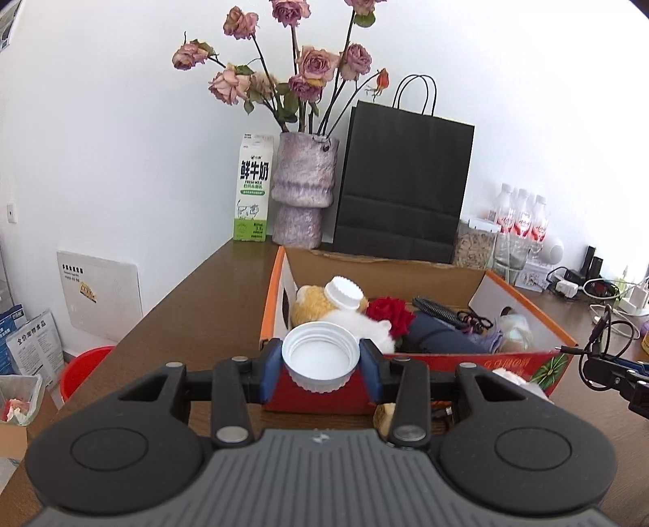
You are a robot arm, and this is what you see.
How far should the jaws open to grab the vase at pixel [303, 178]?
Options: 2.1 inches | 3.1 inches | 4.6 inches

4.6 inches

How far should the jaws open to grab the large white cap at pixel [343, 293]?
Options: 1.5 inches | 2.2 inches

1.5 inches

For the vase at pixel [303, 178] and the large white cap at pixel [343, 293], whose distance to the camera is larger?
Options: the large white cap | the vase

the vase

